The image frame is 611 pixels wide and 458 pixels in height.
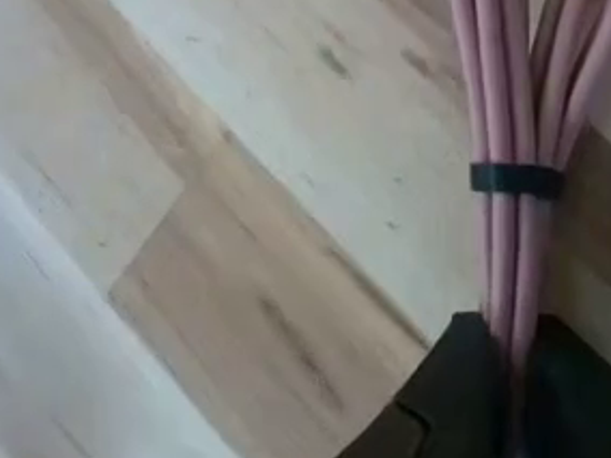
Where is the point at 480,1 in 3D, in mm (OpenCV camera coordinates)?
(23, -30, 89)

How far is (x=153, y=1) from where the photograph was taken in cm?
12.9

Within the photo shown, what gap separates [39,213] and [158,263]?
2.8 cm

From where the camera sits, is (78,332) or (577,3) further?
(78,332)

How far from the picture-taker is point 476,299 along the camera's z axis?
0.104m

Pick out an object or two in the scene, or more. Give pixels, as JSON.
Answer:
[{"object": "black band", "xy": [515, 179]}]

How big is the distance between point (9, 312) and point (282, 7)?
0.083m

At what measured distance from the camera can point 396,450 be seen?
6.3cm

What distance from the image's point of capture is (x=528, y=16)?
0.295ft

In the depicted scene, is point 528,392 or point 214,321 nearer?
point 528,392

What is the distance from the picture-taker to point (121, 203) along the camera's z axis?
5.36 inches

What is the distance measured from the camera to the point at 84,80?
0.138 meters

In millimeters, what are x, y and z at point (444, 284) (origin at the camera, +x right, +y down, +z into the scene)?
(22, 9, 107)

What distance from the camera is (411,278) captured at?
109 mm

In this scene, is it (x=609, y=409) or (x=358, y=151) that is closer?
(x=609, y=409)

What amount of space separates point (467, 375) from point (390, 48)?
0.054m

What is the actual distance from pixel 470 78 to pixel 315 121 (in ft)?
0.104

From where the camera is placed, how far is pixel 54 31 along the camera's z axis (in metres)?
0.141
